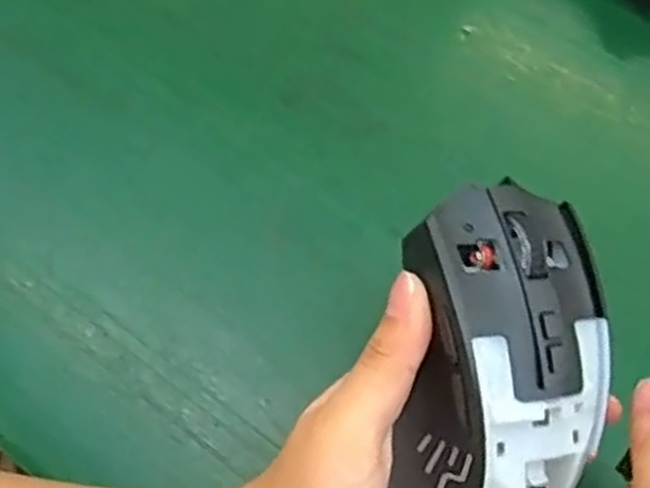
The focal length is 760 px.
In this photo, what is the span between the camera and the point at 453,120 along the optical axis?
1.268ft

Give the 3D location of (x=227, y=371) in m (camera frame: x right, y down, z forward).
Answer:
(-0.042, 0.054, 0.320)

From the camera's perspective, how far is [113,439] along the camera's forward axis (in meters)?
0.309

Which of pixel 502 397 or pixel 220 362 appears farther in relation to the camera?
pixel 220 362

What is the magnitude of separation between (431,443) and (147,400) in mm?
134

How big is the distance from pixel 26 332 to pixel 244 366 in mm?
96

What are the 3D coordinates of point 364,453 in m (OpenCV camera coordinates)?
(0.011, 0.059, 0.217)

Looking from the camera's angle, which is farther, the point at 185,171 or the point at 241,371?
the point at 185,171

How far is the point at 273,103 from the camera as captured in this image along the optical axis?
0.390 m

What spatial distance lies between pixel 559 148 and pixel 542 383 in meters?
0.190

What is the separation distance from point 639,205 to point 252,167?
0.185 meters

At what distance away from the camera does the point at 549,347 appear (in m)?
0.218

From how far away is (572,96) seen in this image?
15.54 inches

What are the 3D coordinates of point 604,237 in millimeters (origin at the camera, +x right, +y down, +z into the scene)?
(129, -3, 362)

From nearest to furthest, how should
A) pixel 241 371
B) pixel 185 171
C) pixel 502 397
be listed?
pixel 502 397 < pixel 241 371 < pixel 185 171

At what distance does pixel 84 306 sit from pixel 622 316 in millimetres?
240

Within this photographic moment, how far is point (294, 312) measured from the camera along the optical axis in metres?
0.337

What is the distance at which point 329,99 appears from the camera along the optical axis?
0.394 m

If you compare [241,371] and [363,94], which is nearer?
[241,371]

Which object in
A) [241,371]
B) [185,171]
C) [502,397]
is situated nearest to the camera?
[502,397]

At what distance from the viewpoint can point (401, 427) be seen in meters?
0.230

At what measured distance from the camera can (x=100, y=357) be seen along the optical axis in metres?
0.320

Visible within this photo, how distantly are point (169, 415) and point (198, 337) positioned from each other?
35mm
